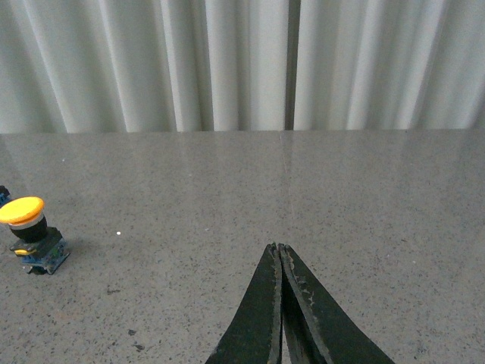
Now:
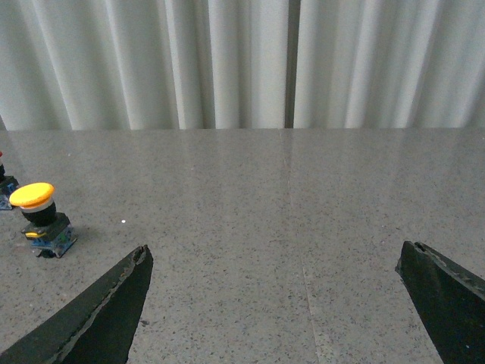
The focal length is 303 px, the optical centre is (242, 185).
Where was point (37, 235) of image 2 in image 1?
[27, 252]
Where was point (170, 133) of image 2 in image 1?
[168, 135]
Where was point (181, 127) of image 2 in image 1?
[179, 129]
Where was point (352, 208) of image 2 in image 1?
[355, 218]
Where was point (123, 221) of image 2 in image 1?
[119, 233]
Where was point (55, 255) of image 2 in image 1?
[47, 271]
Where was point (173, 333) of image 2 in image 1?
[170, 359]
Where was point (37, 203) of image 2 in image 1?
[26, 219]
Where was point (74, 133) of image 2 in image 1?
[69, 136]
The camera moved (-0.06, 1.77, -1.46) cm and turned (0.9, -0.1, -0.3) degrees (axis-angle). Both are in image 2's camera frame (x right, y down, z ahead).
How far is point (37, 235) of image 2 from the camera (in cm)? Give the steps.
In image 1: (27, 252)
Lens distortion: small
Corrected for the turn = (27, 252) rotated by (-0.9, 0.1, 0.3) degrees = (27, 256)
Parallax in y = 256 - 235 = 21 px
Pixels from centre = 256 - 185 = 71 px
Depth = (focal length · move down - pixels from centre · move ahead) / parallax = (303 · 1.77 - 71 · (-1.46)) / 21 = (536.31 - (-103.66)) / 21 = 639.97 / 21 = 30.5 cm
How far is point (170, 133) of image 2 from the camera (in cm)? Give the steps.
In image 1: (168, 135)
Lens distortion: small
Corrected for the turn = (168, 135) rotated by (-0.9, 0.1, 0.3) degrees = (169, 140)
Parallax in y = 140 - 133 = 7 px, too small to triangulate
Estimated depth ≈ 66.0 cm
